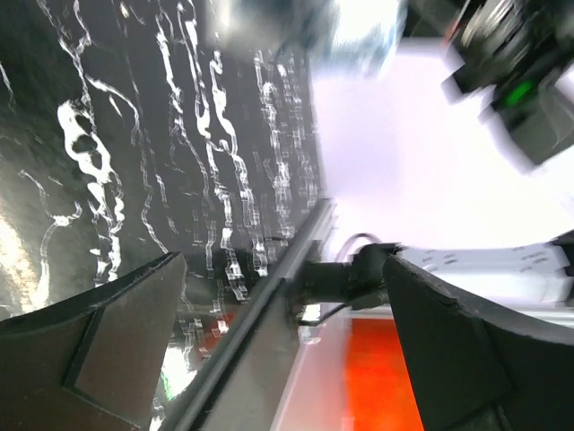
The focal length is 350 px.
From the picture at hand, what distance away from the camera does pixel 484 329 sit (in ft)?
0.25

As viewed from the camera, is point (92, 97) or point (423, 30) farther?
point (423, 30)

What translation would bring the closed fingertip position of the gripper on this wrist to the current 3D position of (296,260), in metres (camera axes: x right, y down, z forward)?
(0.014, 0.044, 0.381)

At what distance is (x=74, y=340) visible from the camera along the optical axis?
7.5 centimetres

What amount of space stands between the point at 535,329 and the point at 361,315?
2.717 ft

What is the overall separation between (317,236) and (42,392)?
0.61m

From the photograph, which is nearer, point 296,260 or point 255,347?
point 255,347

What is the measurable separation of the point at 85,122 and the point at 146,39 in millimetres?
88

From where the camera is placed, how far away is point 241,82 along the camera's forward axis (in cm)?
38.2

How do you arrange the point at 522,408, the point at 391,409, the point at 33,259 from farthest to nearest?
the point at 391,409 → the point at 33,259 → the point at 522,408

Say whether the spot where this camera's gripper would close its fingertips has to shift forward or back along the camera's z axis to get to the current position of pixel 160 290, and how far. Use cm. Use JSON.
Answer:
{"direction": "back", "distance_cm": 2.5}

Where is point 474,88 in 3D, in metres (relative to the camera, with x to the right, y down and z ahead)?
(0.176, -0.123, 0.327)

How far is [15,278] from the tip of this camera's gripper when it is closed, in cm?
11.6

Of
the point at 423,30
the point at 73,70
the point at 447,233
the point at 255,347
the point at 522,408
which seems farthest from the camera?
the point at 447,233

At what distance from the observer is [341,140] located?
0.77m

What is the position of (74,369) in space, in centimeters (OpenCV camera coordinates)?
(-4.6, 3.3, 7.5)

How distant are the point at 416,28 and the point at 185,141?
188mm

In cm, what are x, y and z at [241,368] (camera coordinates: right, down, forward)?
(-4.6, 14.7, 34.2)

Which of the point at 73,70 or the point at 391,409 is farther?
the point at 391,409

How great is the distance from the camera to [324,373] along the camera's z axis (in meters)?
0.65

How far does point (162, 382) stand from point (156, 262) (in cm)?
14.9

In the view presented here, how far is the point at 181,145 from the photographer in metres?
0.27

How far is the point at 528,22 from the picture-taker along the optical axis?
0.888 ft

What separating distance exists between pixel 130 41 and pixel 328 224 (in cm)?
58.8

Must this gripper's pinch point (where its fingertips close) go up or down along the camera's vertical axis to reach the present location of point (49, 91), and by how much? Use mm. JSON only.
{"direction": "up", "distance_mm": 82}

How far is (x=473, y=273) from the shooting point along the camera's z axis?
17.60 inches

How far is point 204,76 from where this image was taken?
12.07 inches
